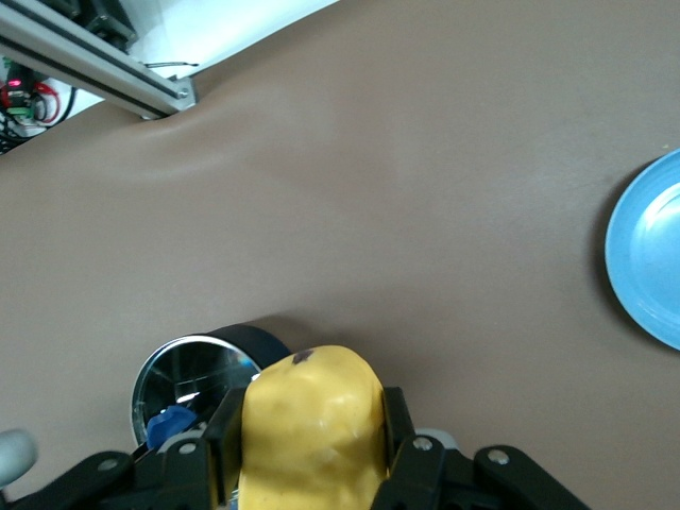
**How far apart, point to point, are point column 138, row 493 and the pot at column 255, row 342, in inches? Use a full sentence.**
distance from point column 138, row 493 to the pot at column 255, row 342 is roughly 13.4 in

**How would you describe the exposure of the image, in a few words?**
Adequately bright, with soft shadows

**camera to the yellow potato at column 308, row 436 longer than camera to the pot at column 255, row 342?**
no

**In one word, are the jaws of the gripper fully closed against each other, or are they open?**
Open

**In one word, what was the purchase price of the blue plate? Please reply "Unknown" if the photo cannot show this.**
Unknown

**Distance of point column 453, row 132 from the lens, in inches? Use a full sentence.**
The picture puts point column 453, row 132 at a depth of 17.0 in.

